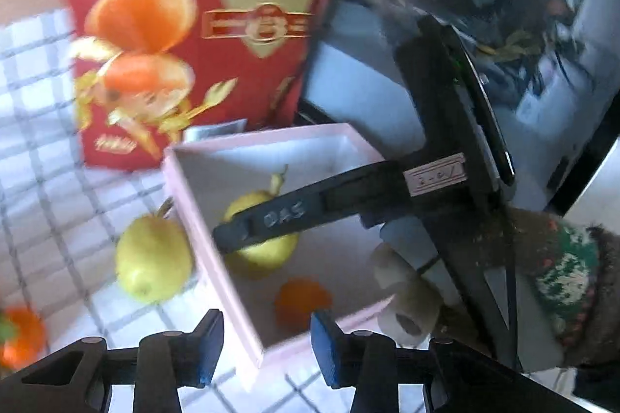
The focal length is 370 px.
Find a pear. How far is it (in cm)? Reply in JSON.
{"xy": [154, 251], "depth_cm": 24.8}
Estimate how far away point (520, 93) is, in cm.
35.2
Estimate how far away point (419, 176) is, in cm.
14.0
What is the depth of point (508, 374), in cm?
6.9
